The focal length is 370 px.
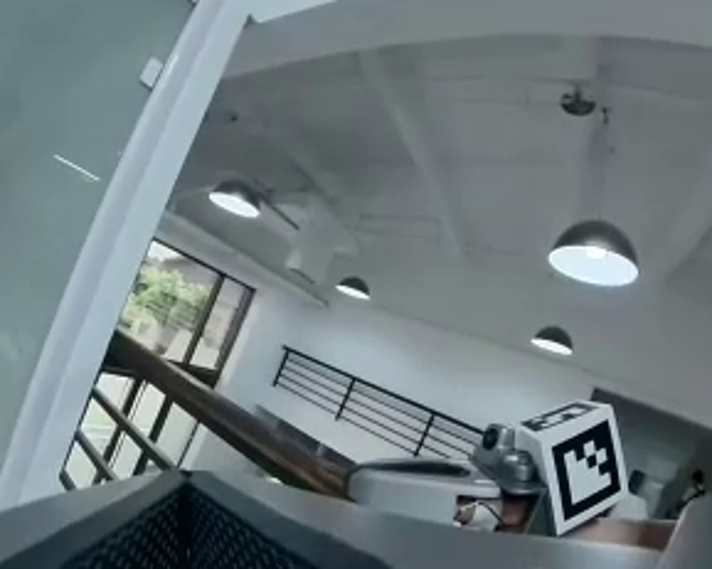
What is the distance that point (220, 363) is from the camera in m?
6.422

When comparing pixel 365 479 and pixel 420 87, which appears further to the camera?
pixel 420 87

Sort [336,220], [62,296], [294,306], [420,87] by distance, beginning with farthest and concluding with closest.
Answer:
1. [294,306]
2. [336,220]
3. [420,87]
4. [62,296]

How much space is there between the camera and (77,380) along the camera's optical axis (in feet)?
2.571

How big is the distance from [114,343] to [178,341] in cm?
495.5

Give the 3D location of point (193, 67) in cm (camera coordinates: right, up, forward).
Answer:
(-41.7, 64.4, 92.1)

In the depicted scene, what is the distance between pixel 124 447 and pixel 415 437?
15.455 ft

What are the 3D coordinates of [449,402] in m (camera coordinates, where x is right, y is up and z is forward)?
(1.577, -1.868, 6.282)

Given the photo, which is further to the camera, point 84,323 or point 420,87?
point 420,87

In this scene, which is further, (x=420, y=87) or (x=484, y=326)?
(x=484, y=326)

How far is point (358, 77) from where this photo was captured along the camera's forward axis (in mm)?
3066

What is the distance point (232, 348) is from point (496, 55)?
5.958 metres

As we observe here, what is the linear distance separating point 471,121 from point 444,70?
0.617 meters

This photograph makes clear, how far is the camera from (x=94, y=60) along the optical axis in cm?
69.0

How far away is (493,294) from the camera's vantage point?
620.2 centimetres

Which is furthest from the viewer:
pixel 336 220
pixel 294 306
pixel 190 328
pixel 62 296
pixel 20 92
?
pixel 294 306

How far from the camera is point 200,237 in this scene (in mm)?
4810

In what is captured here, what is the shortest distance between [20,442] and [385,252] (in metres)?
6.279

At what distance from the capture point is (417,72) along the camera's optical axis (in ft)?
9.525

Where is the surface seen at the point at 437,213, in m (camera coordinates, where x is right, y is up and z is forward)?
(1.056, 0.898, 5.048)

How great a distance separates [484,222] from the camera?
16.383 ft

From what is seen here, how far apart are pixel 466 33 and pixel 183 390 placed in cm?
126.9

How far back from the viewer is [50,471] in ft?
2.442
